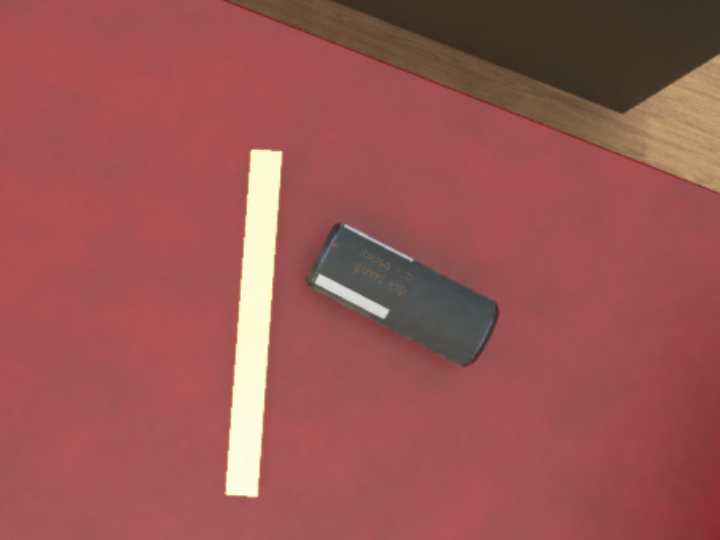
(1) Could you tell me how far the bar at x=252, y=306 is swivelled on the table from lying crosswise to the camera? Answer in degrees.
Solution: 86
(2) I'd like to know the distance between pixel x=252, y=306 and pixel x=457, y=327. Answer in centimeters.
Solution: 14.9
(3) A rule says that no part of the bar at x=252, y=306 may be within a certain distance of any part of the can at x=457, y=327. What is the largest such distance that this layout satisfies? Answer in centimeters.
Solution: 2.4
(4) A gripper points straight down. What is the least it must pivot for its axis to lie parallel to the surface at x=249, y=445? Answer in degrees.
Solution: 90
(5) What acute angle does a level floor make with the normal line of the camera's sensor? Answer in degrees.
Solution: 85
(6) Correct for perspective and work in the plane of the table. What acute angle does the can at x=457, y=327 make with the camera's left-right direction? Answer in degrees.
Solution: 27
